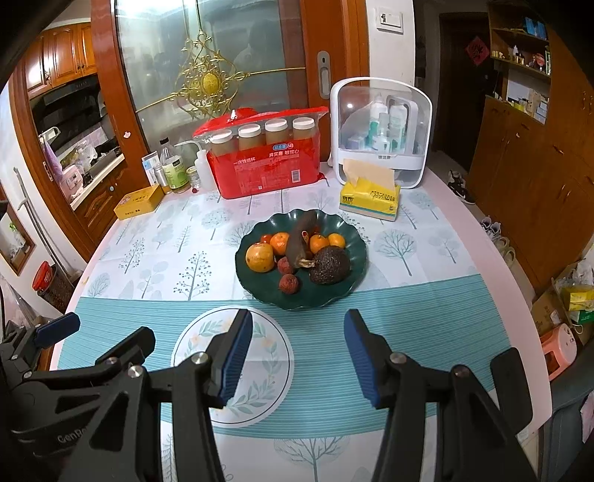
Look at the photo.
Suppose the camera sits at the origin with axes x right, y forward, z up. Where, in mm, is the red cup package? -78, 540, 222
Give the position of the avocado in the camera frame (x right, y forward, z up), in mm. 49, 351, -16
What are the coordinates, in mm, of the yellow apple in a camera-centered frame with axes x right, y forward, z up? -65, 381, -3
Relative to the camera, where is the yellow tissue pack? Axes are x right, y forward, z up; units are mm. 161, 471, 121
Give me the signed offset of the blackened banana from the camera along each of the axes x right, y forward, z up, in mm. 2, 379, 22
